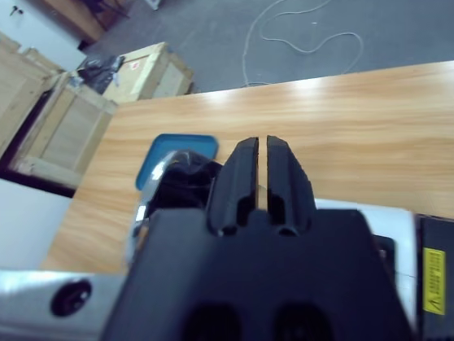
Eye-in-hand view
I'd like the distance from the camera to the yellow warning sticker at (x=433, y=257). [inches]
Depth: 7.4 in.
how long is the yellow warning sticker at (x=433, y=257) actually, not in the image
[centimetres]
Roughly 4.5 cm.
